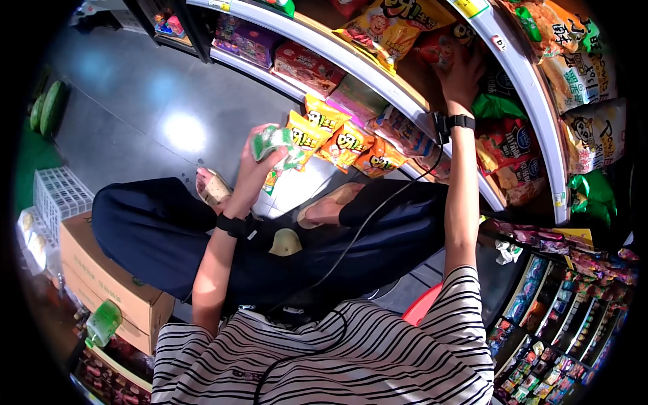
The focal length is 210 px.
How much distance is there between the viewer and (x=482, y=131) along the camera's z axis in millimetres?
390

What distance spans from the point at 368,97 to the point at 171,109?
711mm

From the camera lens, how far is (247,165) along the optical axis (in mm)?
335

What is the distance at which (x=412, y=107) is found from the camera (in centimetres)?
39.5

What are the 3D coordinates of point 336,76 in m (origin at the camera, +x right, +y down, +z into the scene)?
(0.012, -0.339, 0.504)

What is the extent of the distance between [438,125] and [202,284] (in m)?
0.557

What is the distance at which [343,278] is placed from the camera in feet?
1.379

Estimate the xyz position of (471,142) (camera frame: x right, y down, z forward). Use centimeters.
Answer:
(26.5, -10.8, 31.8)

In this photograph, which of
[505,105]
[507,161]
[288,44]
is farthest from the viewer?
[288,44]

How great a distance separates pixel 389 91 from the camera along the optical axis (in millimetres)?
379

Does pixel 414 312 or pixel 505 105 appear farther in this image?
pixel 414 312

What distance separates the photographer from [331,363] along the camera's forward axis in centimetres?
22.9

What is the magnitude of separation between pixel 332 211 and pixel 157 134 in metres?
0.739

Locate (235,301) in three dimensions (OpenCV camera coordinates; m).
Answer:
(-0.224, 0.237, 0.402)

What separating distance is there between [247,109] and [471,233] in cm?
77.7

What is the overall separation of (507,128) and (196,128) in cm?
96.1

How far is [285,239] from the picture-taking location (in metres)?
0.721

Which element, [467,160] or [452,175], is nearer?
[467,160]

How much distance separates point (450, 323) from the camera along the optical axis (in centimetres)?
23.0

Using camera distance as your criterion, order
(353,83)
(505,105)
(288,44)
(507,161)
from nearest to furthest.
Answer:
(505,105), (507,161), (288,44), (353,83)

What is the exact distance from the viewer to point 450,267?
1.070 ft

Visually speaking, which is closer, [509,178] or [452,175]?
[452,175]

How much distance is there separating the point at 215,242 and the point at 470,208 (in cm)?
47.1
